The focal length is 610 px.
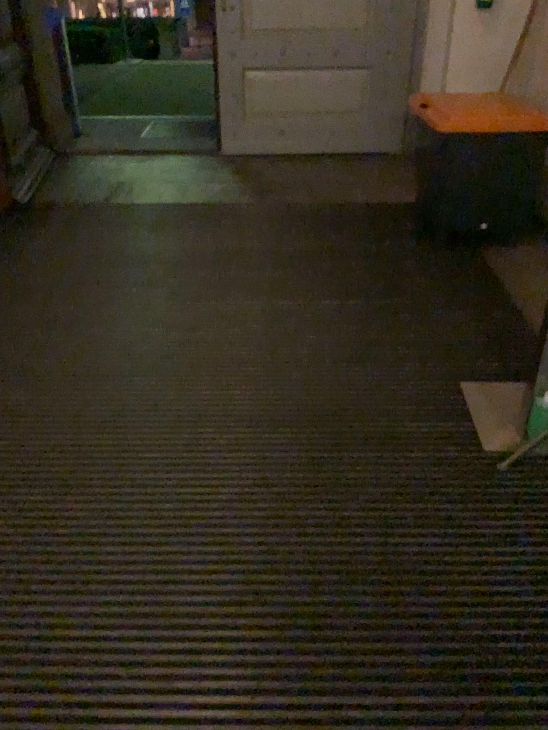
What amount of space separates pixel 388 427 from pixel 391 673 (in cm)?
91

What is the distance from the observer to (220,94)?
194 inches

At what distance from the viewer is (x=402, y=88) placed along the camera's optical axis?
4.77 meters

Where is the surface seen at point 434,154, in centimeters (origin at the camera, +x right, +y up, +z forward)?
(85, 107, 322)

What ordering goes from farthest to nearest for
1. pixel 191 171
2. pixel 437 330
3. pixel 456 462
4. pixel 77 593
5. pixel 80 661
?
1. pixel 191 171
2. pixel 437 330
3. pixel 456 462
4. pixel 77 593
5. pixel 80 661

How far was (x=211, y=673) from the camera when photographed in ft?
4.61

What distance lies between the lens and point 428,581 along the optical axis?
1611mm

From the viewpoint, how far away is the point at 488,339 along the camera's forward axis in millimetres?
2670

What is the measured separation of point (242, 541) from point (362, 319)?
1414 millimetres

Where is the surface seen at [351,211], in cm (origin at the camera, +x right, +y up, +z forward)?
(52, 98, 411)

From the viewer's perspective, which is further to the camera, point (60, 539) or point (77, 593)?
point (60, 539)

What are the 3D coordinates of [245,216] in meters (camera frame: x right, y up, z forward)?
(-0.18, 0.92, 4.02)

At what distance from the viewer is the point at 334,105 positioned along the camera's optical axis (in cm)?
491

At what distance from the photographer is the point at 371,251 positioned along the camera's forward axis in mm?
3537

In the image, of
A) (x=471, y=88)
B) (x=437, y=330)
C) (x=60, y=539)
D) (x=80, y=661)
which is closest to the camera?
(x=80, y=661)

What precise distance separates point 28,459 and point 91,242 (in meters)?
1.97

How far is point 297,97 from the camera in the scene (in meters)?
4.88

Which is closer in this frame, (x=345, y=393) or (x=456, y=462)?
(x=456, y=462)

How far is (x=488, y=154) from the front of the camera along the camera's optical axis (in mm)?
3105

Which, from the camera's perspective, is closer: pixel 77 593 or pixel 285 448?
pixel 77 593

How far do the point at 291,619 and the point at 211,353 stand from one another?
1306 millimetres

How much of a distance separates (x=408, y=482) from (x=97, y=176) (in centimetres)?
389

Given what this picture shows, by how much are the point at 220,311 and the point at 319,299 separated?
1.64ft
